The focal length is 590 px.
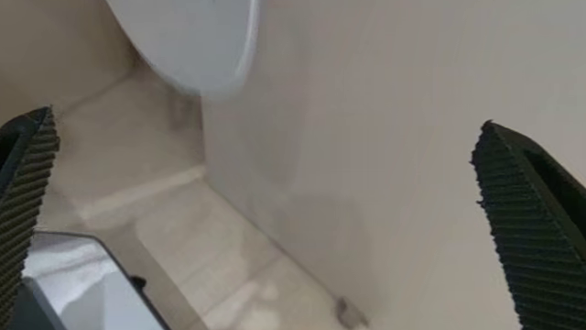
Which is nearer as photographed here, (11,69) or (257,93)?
(257,93)

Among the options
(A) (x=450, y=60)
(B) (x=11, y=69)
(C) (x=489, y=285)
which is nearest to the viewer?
(A) (x=450, y=60)

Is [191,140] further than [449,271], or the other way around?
[191,140]

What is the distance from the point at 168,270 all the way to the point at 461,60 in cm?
66.0

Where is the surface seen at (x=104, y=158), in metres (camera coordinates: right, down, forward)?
(-0.346, -0.012, 1.018)

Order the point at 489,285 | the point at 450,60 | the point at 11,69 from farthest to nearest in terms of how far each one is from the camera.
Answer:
the point at 11,69 > the point at 489,285 > the point at 450,60

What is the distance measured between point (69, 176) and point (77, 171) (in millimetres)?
17

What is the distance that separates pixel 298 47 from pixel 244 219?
481 millimetres

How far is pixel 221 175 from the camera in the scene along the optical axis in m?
0.909

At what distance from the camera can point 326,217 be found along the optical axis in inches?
28.25

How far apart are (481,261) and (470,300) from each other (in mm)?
74

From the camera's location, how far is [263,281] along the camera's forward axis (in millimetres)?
914

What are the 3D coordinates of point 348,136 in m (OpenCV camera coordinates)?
(0.048, -0.027, 0.563)

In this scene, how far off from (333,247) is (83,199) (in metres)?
0.476

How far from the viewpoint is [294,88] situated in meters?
0.580

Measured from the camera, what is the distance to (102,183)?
996mm

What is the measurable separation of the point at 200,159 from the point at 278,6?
536 mm

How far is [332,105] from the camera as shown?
1.801 ft

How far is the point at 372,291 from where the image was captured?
769 mm

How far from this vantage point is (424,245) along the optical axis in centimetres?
59.6

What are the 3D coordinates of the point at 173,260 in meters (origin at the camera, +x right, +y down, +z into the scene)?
(-0.201, 0.157, 0.935)

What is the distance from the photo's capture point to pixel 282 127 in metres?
0.654

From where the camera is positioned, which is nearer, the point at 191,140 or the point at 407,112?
the point at 407,112
